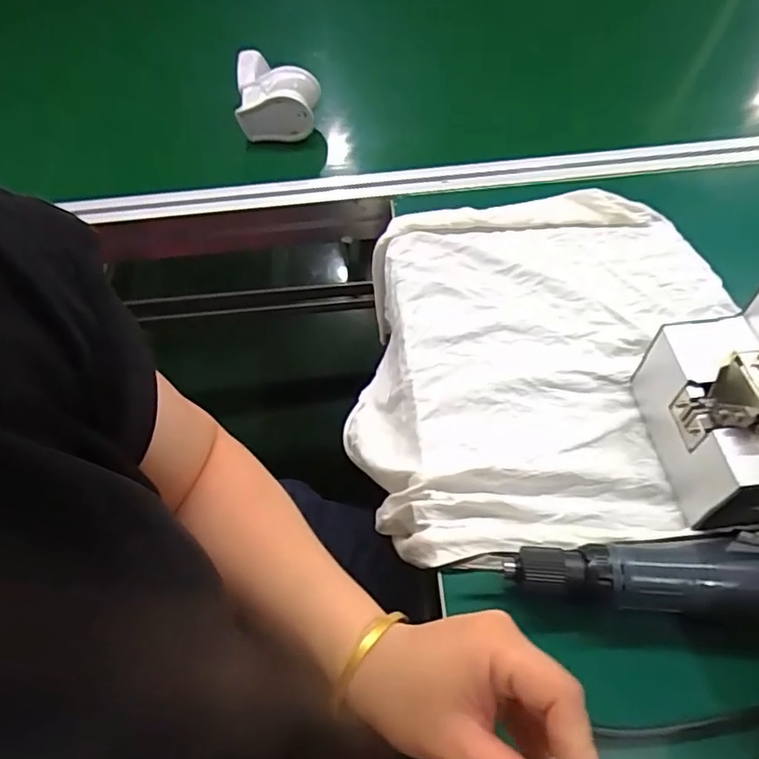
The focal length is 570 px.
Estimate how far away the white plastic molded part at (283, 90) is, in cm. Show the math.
Opposite edges: (253, 49), (253, 142)
True size ~ 11.2 cm
Apparent size = 142 - 49 = 93 px
Depth = focal length * true size / apparent size = 570 * 11.2 / 93 = 68.6 cm
